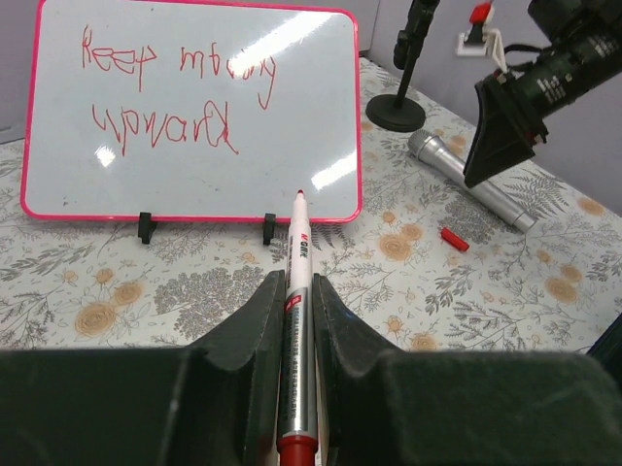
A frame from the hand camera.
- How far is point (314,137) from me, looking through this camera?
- approximately 19.6 in
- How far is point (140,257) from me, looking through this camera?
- approximately 18.0 in
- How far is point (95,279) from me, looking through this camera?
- approximately 16.9 in
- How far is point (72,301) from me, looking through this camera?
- approximately 16.1 in
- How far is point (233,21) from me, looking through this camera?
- approximately 19.8 in
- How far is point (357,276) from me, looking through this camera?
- approximately 18.5 in
